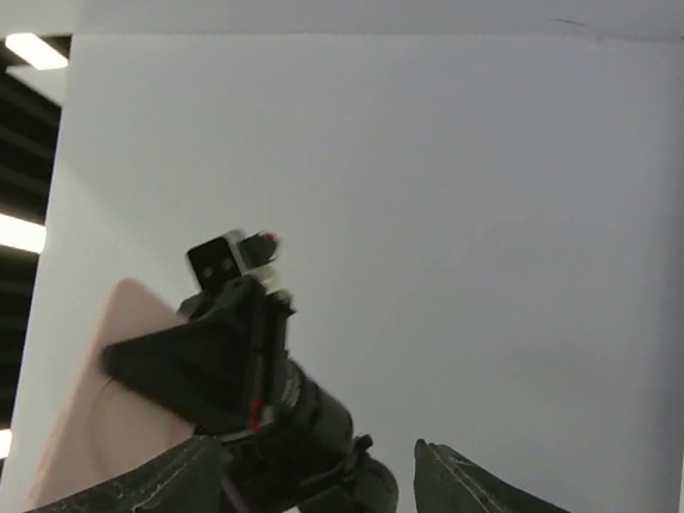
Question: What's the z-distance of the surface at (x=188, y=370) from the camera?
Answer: Looks like 26.7cm.

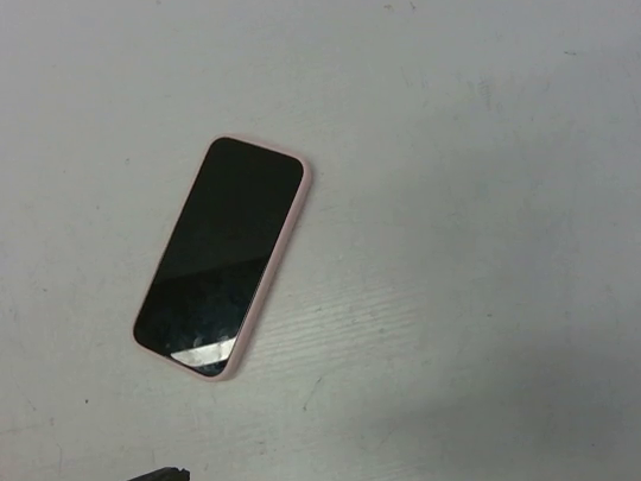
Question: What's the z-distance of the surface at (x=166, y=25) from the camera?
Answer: Looks like 28.2cm.

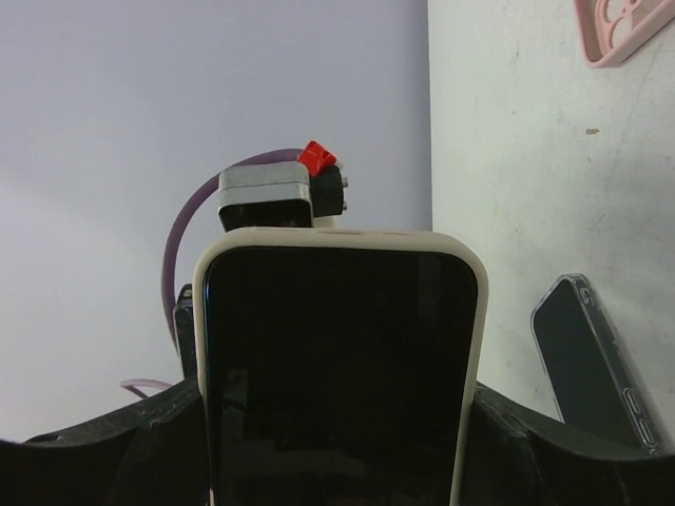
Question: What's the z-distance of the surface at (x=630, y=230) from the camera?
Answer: Looks like 21.0cm.

